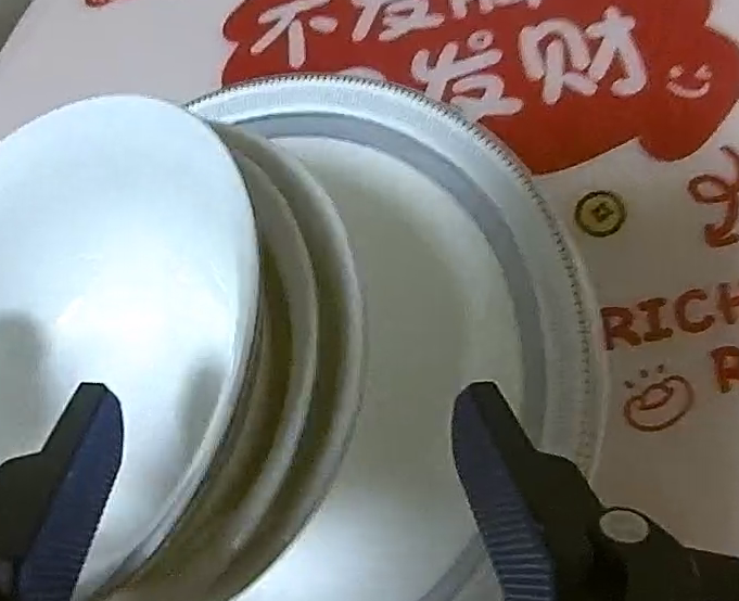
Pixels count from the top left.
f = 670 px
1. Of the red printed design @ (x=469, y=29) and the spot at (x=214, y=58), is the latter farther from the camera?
yep
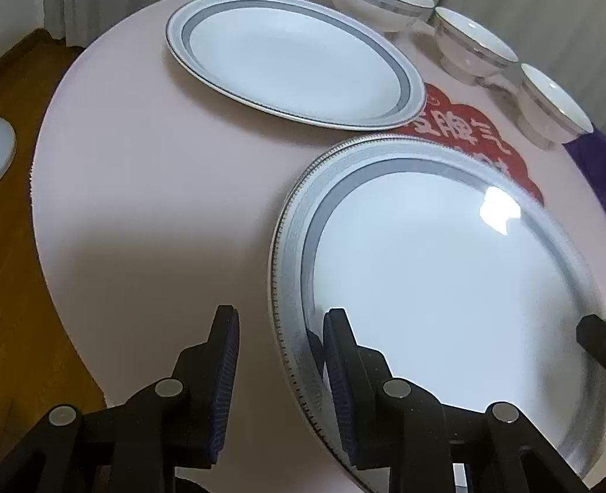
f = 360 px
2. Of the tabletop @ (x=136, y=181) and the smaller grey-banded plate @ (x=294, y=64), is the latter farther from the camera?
yep
